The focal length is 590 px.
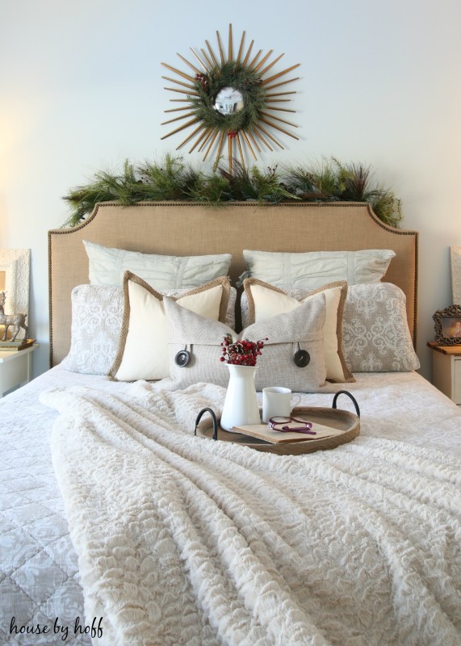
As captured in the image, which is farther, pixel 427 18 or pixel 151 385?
pixel 427 18

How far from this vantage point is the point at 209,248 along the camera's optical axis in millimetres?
2939

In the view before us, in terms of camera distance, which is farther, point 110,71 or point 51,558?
point 110,71

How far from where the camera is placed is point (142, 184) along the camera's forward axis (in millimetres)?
2986

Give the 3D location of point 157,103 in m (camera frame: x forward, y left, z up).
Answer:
(3.10, 0.39, 1.16)

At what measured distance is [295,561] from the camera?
2.88ft

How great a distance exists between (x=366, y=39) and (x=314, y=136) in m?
0.56

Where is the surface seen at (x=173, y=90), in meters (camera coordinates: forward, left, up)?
(3.07, 0.30, 1.22)

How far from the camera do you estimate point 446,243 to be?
309 centimetres

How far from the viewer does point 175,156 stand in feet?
10.2

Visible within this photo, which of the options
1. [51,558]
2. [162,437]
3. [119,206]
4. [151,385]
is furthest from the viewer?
[119,206]

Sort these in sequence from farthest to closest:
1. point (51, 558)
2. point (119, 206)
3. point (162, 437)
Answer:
1. point (119, 206)
2. point (162, 437)
3. point (51, 558)

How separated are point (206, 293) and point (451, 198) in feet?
4.98

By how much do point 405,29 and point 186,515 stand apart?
2934 millimetres

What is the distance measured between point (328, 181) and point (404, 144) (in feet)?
1.61

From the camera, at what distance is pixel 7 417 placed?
1.65 m

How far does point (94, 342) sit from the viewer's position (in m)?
2.48

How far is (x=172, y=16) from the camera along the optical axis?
306 centimetres

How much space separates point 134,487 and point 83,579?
210 millimetres

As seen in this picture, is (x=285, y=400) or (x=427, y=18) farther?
(x=427, y=18)

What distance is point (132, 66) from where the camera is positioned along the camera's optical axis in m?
3.09

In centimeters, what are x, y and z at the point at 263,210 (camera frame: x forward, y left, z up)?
(294, -17, 56)

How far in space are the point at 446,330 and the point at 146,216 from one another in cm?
161
